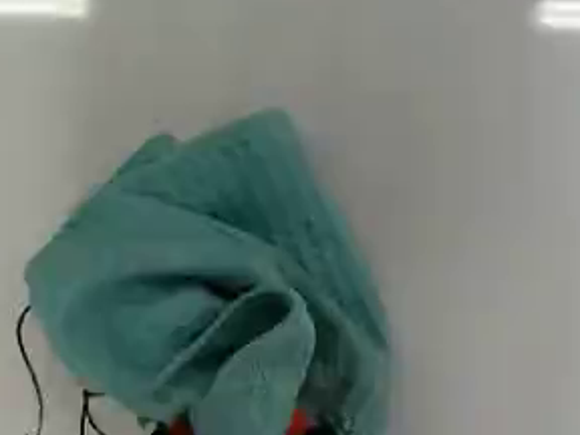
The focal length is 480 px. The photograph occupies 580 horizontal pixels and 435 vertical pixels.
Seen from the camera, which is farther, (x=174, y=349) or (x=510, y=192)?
(x=510, y=192)

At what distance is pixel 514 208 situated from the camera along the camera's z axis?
19.8cm

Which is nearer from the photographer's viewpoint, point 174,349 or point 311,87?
point 174,349

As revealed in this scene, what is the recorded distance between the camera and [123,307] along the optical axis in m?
0.149

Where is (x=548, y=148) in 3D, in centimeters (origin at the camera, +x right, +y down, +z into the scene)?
(9.5, -2.4, 20.0)

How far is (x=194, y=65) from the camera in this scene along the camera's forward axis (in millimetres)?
195

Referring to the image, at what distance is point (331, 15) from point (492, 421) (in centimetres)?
16.8

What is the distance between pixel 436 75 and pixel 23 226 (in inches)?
6.64

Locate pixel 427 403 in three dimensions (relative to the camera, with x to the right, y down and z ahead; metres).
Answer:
(0.056, 0.075, 0.191)

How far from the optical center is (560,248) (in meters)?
0.198

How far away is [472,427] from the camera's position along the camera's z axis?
19.0 cm

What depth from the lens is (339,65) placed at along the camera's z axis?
0.648 feet

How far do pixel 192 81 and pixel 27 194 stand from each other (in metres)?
0.079

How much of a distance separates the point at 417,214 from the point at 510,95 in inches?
2.08

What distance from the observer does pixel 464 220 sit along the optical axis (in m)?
0.197

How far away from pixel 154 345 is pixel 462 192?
12.9 cm

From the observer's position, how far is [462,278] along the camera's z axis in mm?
195

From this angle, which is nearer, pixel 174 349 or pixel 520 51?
pixel 174 349

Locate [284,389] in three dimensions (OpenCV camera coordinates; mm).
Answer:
(-1, 47, 127)

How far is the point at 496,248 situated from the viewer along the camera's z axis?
196 mm

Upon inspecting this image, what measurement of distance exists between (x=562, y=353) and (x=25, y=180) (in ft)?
0.736
